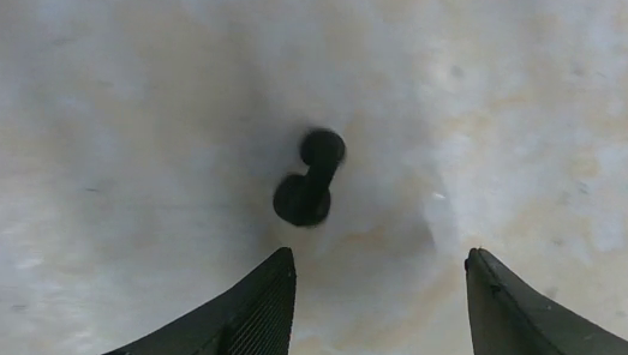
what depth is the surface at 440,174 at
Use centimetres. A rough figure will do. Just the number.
16
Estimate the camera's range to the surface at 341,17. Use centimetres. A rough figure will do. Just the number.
14
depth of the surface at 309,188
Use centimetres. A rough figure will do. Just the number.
15
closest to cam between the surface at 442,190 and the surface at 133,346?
surface at 133,346
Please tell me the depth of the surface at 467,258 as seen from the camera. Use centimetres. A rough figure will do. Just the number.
16
